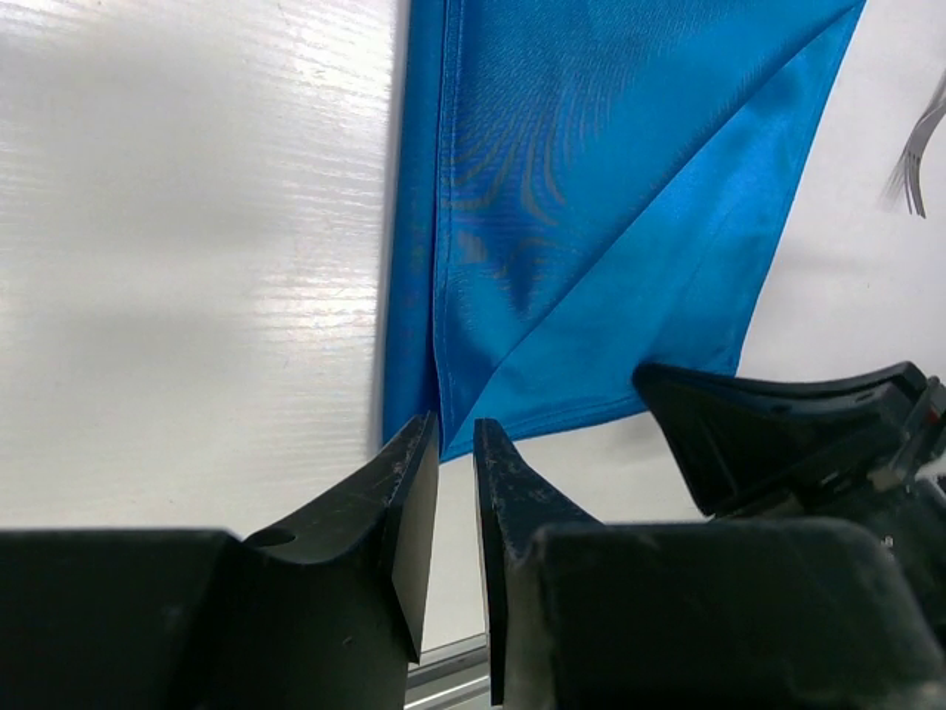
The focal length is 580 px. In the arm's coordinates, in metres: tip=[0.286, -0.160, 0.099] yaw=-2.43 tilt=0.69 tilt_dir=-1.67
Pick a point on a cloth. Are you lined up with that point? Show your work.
Cloth: pixel (606, 151)
Going straight down, the gripper lands at: (340, 319)
Error right in the image ≈ 0.124 m
Error up in the image ≈ 0.054 m
Image right, in the arm's axes = (cos(yaw), sin(yaw)) = (cos(-2.43), sin(-2.43)) = (-0.757, -0.653)
Image up, in the arm's axes = (-sin(yaw), cos(yaw)) = (0.653, -0.757)
Move = error right · image right + error up · image up = 0.124 · (-0.757, -0.653) + 0.054 · (0.653, -0.757) = (-0.059, -0.122) m
Goal = tip + move = (0.286, -0.160) + (-0.059, -0.122) = (0.227, -0.282) m
Distance to move = √((-0.059)² + (-0.122)²) = 0.136 m
Lined up (within 0.02 m)? 0.136 ≥ 0.02, so no
